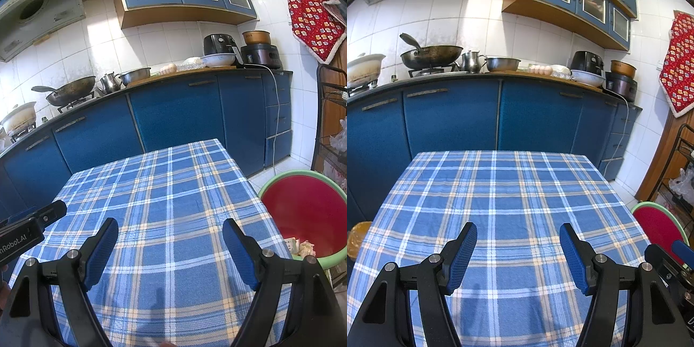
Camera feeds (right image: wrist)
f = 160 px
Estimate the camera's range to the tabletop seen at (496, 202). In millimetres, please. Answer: Roughly 322 mm from the viewpoint.
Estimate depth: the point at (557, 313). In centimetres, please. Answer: The camera is 15 cm from the point at (557, 313).
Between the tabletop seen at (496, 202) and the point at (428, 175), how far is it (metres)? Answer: I get 0.20 m.
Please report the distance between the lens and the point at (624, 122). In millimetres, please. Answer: I'd say 1081 mm.
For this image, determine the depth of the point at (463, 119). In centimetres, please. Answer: I'd estimate 60 cm.
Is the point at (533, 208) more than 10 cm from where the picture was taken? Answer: Yes.
